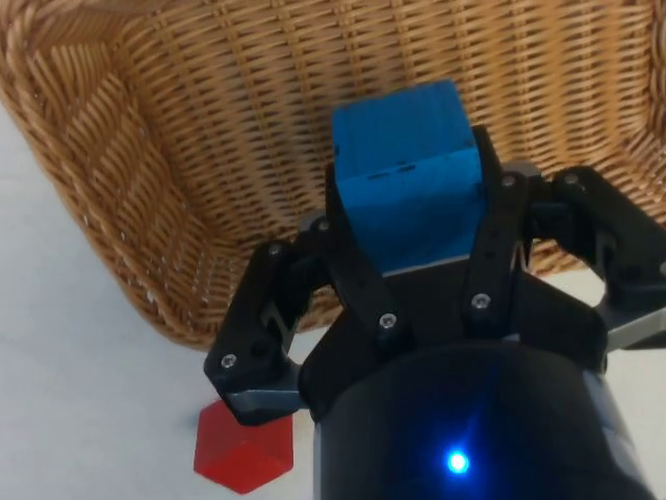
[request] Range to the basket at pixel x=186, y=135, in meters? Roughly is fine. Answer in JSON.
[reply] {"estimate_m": 0.31}
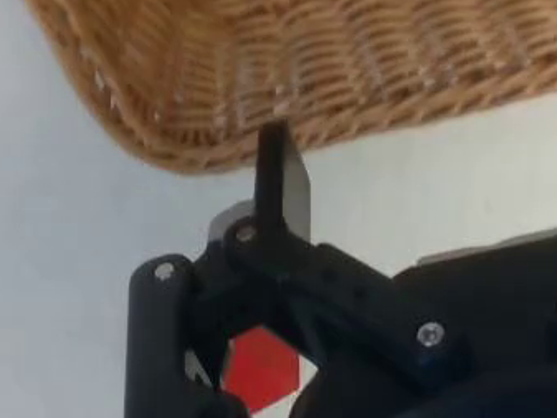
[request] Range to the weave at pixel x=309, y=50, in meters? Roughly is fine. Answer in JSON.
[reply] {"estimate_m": 0.36}
